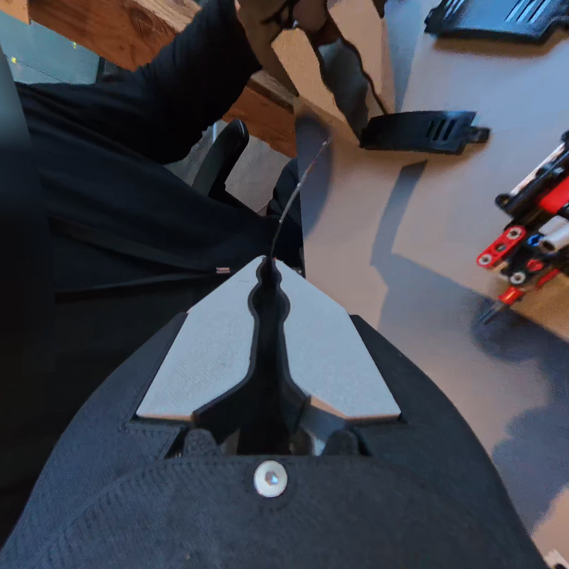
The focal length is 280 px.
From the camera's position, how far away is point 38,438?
17.9cm

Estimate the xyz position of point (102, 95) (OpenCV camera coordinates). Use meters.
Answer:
(-0.231, -0.239, 0.341)

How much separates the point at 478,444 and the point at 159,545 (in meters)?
0.064

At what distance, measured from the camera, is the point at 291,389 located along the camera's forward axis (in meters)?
0.071

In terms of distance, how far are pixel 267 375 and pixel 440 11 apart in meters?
0.339

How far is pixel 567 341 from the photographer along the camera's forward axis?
0.140 metres

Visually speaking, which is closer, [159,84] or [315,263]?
[315,263]

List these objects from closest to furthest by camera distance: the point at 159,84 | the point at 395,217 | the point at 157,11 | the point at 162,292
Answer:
the point at 395,217, the point at 162,292, the point at 159,84, the point at 157,11

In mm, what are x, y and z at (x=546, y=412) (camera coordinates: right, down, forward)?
(127, 62, 142)

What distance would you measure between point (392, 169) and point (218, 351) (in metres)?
0.212

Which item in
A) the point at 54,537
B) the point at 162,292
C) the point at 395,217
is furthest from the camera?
the point at 162,292

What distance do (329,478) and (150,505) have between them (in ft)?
0.102

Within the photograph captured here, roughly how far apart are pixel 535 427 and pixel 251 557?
0.168m

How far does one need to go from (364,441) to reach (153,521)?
4.2 cm

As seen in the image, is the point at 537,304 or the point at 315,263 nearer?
the point at 537,304

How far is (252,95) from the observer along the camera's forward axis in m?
0.890

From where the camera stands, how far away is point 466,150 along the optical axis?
0.187 meters

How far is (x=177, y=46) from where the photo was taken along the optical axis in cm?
33.5

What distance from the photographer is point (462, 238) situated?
181mm

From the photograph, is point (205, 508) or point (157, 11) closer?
point (205, 508)

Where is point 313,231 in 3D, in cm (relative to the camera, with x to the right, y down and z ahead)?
(2.8, -5.4, 28.9)

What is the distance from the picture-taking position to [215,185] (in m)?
0.513

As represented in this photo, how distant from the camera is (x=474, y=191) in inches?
7.09
